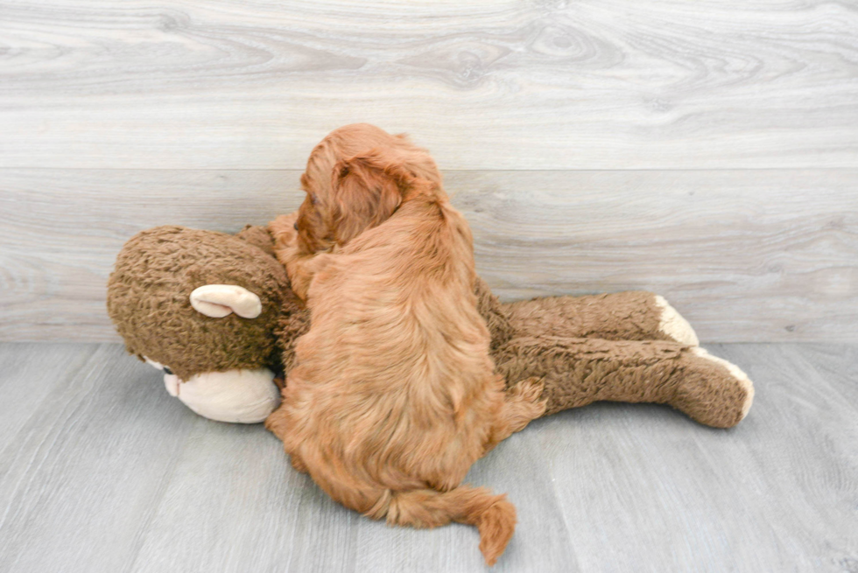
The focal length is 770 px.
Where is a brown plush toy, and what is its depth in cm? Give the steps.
Pixel: (261, 323)
Edge pixels: (108, 301), (751, 384)
Size in pixels = √((751 - 108)² + (384 - 301)²) = 648 px
Actual size ≈ 56.6 cm
Depth = focal length × actual size / size in pixels = 770 × 56.6 / 648 = 67.3 cm
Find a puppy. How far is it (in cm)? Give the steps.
Pixel: (391, 341)
Edge pixels: (349, 128), (430, 527)
Size in pixels = √((430 - 349)² + (527 - 128)²) = 407 px
Actual size ≈ 30.7 cm
Depth = focal length × actual size / size in pixels = 770 × 30.7 / 407 = 58.1 cm
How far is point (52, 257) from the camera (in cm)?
76.8
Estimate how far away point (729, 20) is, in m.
0.697
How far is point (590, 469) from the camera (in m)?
0.658
